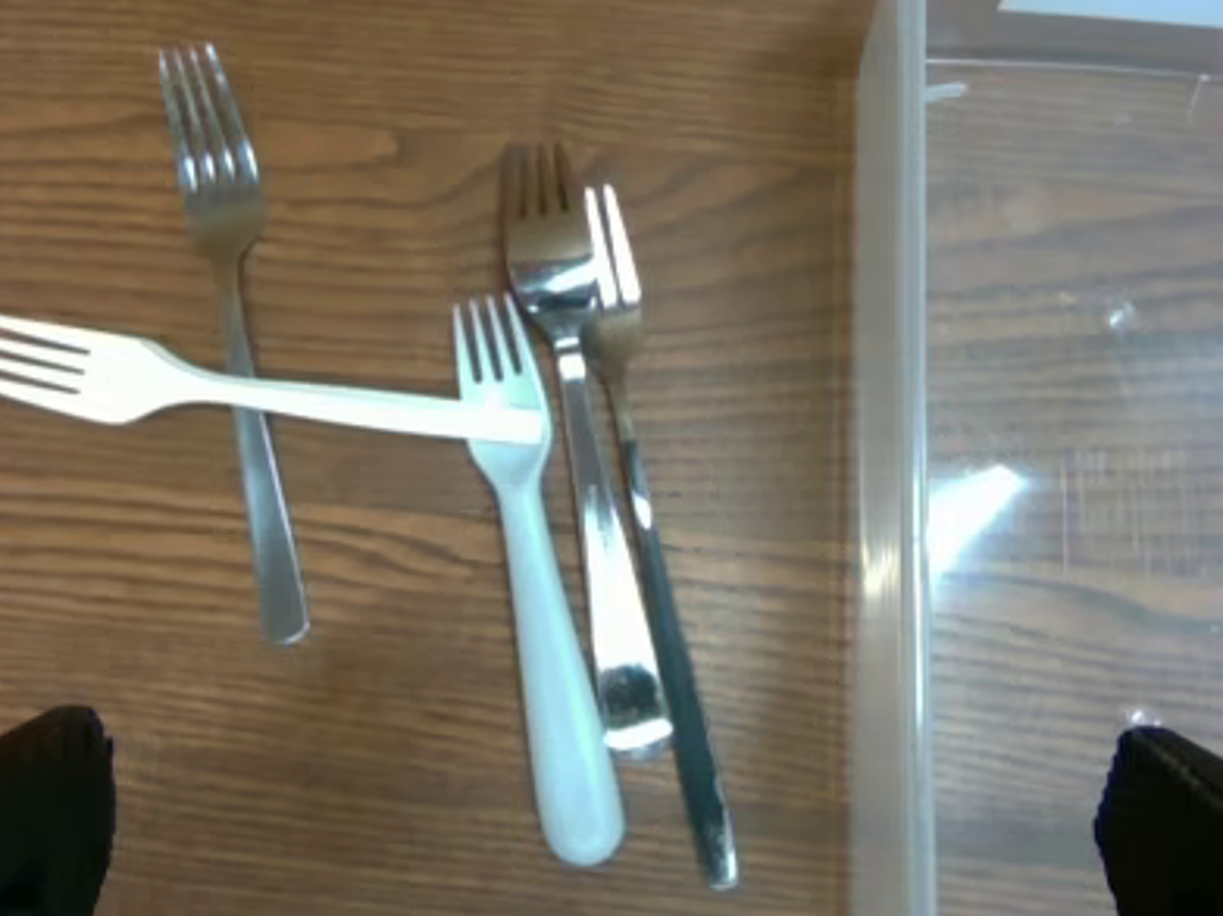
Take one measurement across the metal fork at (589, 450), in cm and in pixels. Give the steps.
Actual size ≈ 18.6 cm
Endpoints: (529, 150), (650, 751)
Size in the image = √((650 - 529)² + (751 - 150)²) = 613 px
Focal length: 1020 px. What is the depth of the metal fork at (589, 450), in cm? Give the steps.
Distance = focal length × actual size / size in the image = 1020 × 18.6 / 613 = 30.9 cm
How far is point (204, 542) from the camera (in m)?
0.297
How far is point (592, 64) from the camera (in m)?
0.335
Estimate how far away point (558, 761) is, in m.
0.279
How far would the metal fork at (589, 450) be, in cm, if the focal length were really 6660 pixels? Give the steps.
Distance = focal length × actual size / size in the image = 6660 × 18.6 / 613 = 202.1 cm
